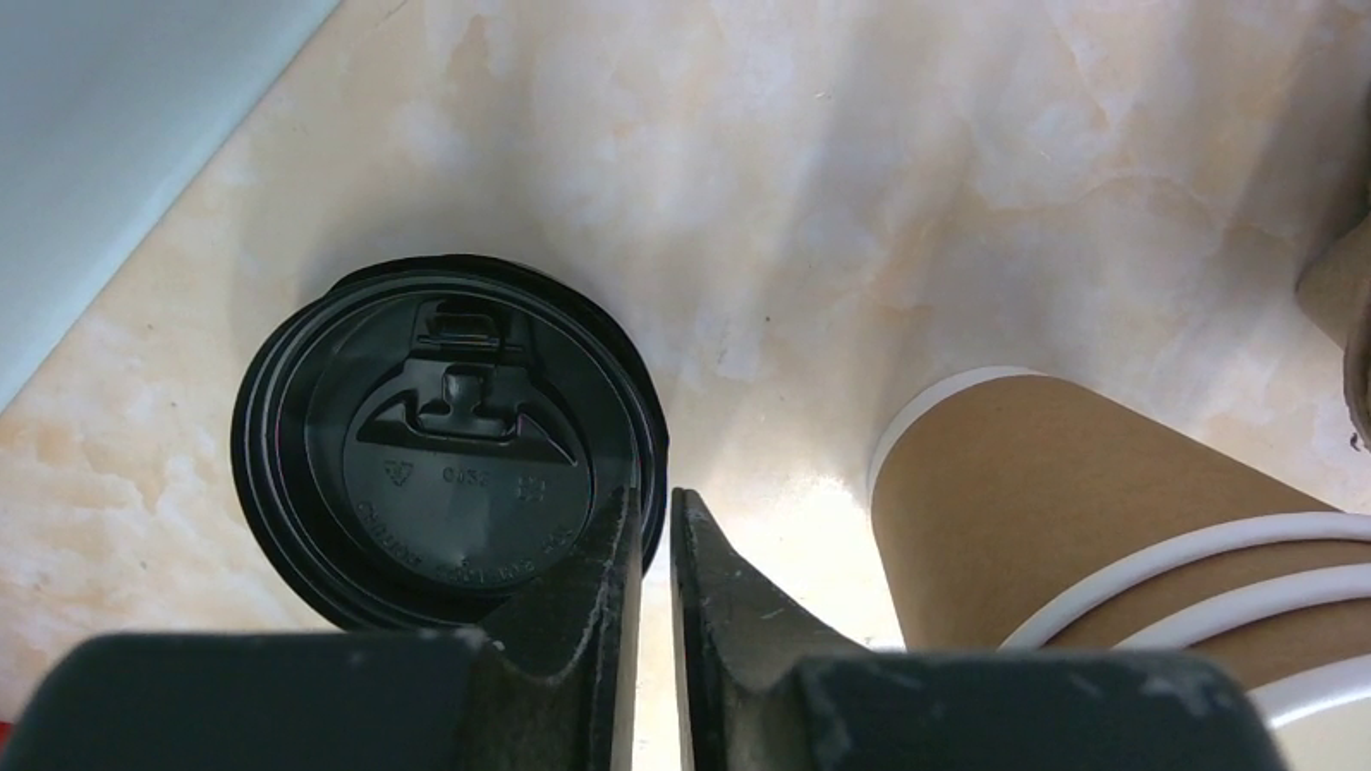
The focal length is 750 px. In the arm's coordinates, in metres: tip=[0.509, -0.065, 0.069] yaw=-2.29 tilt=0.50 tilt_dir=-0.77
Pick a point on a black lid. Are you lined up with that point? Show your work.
Black lid: at (447, 416)
Spot straight below the gripper: (652, 467)
Gap right in the image ≈ -0.045 m
Gap up in the image ≈ 0.011 m
Image right, in the arm's axes = (cos(yaw), sin(yaw)) = (cos(-2.29), sin(-2.29)) = (-0.659, -0.752)
Image up, in the arm's axes = (-sin(yaw), cos(yaw)) = (0.752, -0.659)
Move = gap right × image right + gap up × image up = -0.045 × (-0.659, -0.752) + 0.011 × (0.752, -0.659) = (0.038, 0.027) m
Target = tip + move = (0.509, -0.065) + (0.038, 0.027) = (0.547, -0.038) m
Distance to move = √(0.038² + 0.027²) = 0.047 m
Lined up (within 0.02 m)? 0.047 ≥ 0.02, so no
